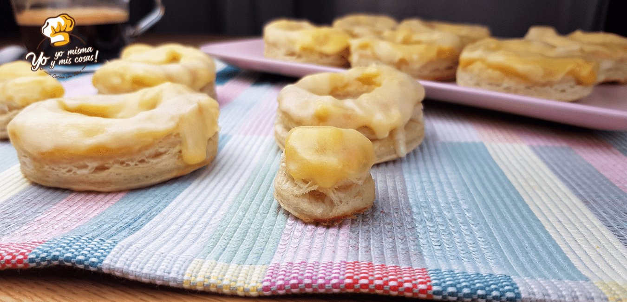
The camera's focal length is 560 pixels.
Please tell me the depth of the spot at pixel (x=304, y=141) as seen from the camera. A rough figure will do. Approx. 19 cm.
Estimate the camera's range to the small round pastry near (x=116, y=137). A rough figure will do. Approx. 21 cm.
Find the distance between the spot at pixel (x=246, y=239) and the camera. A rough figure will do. Approx. 18 cm.
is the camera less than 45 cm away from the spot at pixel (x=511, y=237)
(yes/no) Yes.
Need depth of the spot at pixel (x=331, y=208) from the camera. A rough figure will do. Approx. 19 cm.
